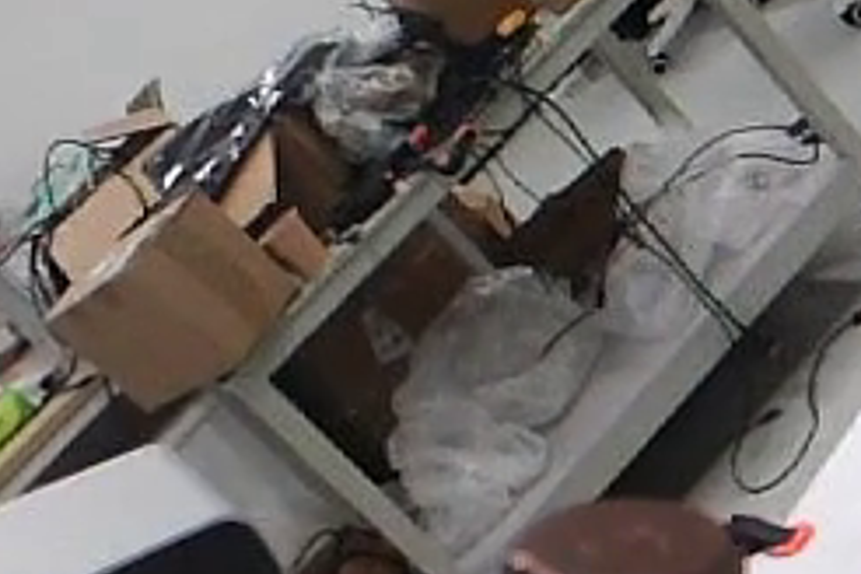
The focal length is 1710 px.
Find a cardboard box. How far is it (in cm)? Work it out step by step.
Pixel: (183, 299)
Endpoints: (105, 377), (246, 236)
Size in pixels = sqrt((246 - 105)**2 + (377 - 236)**2) = 199 px
Real size ~ 32.7 cm
Distance = focal length * real size / size in pixels = 1710 * 32.7 / 199 = 281.0 cm
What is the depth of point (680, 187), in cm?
351.5
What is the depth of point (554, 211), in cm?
347.1
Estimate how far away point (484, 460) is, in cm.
309.7
